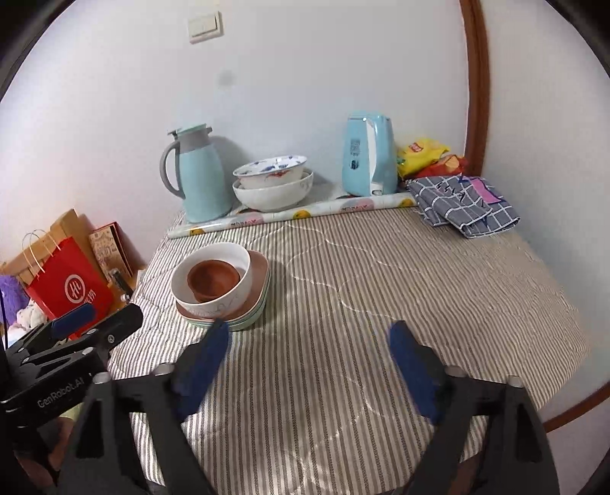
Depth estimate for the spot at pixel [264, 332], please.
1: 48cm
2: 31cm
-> 2
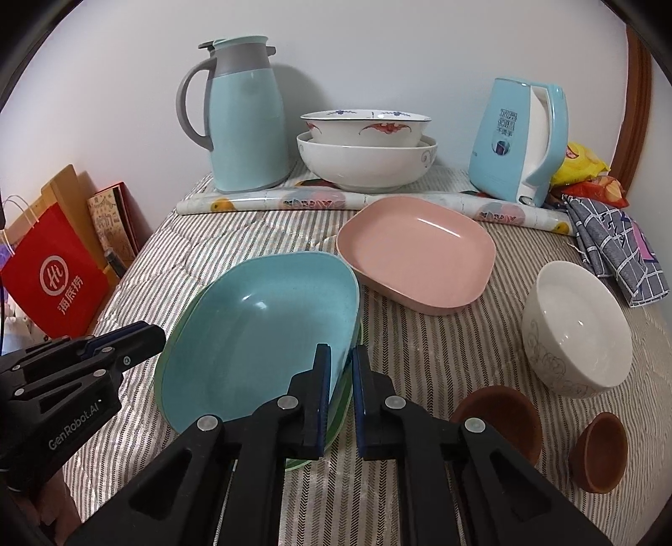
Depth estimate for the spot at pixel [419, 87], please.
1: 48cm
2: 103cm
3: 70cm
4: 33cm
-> 4
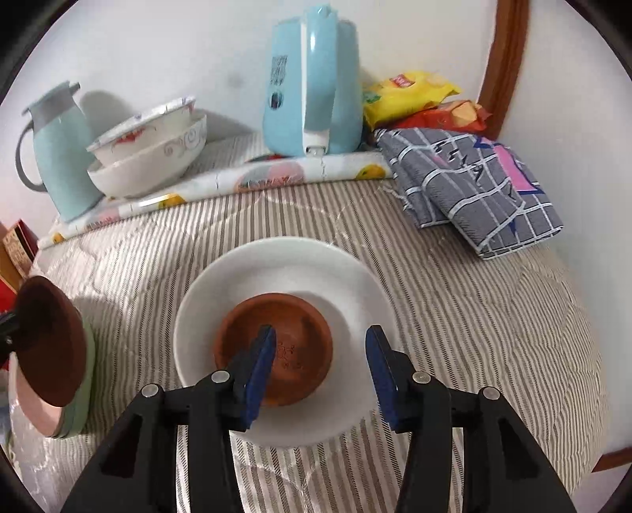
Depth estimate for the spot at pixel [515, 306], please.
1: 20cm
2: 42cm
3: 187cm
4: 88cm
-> 1
